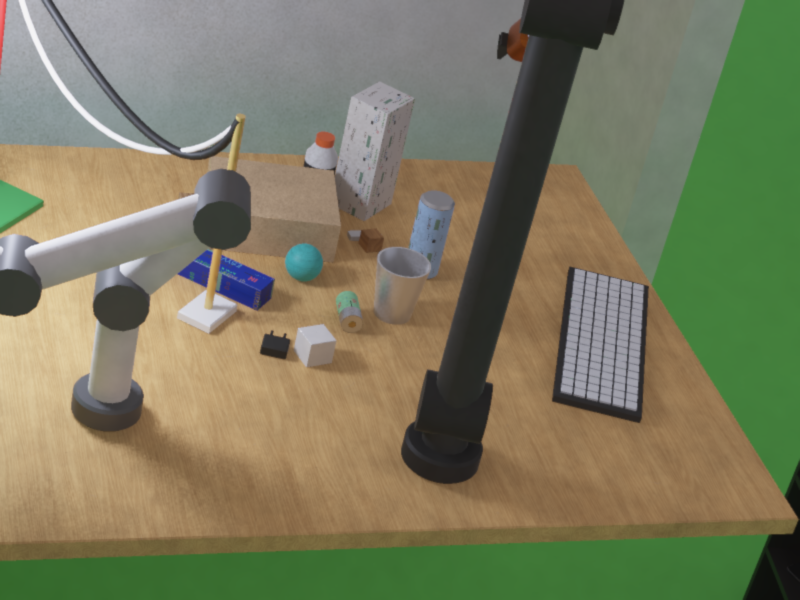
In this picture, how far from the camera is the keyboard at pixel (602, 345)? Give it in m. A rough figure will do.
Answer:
2.8 m
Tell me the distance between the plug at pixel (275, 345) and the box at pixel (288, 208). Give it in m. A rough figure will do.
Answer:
0.3 m
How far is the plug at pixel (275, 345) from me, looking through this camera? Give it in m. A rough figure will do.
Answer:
2.6 m
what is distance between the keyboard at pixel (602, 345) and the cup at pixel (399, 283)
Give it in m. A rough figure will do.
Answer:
0.3 m
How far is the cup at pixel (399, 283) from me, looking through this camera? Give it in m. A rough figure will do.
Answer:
2.7 m
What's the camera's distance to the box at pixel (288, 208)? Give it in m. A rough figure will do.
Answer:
2.8 m
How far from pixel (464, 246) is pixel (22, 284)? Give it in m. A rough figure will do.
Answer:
0.9 m
